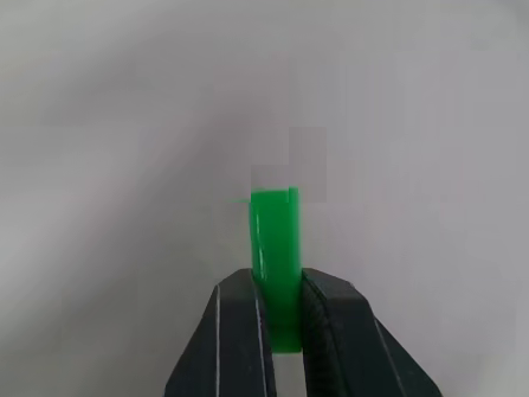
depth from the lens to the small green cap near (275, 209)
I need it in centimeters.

9.2 cm.

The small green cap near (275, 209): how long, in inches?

1.2 in.

